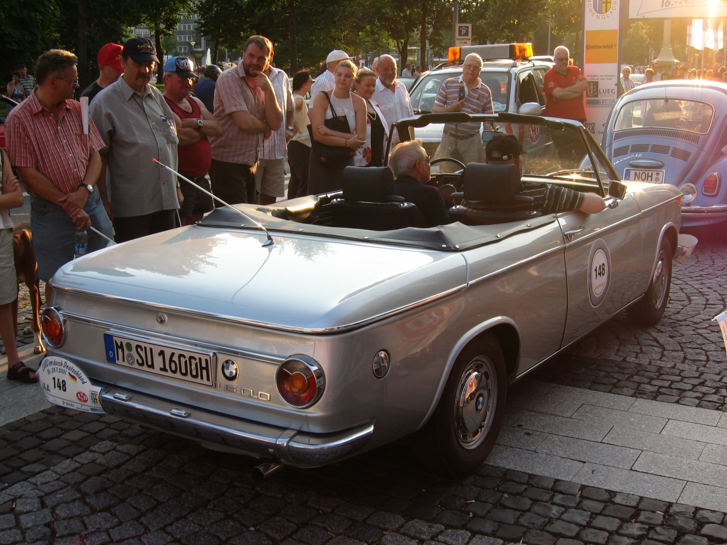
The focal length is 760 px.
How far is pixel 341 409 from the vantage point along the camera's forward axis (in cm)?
277

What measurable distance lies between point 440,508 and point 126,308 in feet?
5.27

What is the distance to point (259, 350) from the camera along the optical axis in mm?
2848

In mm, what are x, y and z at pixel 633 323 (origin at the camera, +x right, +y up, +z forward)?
(2088, -392, 5863)

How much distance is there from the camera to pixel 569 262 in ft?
13.8

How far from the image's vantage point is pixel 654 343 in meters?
5.55

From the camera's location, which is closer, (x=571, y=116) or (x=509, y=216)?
(x=509, y=216)

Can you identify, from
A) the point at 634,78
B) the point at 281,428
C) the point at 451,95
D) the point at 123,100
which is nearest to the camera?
the point at 281,428

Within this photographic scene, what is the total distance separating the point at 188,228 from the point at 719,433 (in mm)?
3056

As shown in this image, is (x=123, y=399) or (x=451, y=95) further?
(x=451, y=95)

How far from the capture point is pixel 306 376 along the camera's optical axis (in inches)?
108

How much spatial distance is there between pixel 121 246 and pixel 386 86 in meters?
5.62

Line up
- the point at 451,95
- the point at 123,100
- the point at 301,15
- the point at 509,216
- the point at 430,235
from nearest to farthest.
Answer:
the point at 430,235, the point at 509,216, the point at 123,100, the point at 451,95, the point at 301,15

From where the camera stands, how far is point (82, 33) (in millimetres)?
29109

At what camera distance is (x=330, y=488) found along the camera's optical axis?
3.53m

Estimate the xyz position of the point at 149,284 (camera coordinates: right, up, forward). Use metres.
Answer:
(-0.90, -0.05, 3.19)

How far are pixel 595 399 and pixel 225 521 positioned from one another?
2387mm

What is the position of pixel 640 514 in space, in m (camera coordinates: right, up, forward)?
(1.19, -1.04, 3.25)

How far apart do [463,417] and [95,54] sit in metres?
53.7

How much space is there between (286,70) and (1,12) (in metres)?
27.7

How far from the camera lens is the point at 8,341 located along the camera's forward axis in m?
4.80

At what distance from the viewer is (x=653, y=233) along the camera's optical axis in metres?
5.38
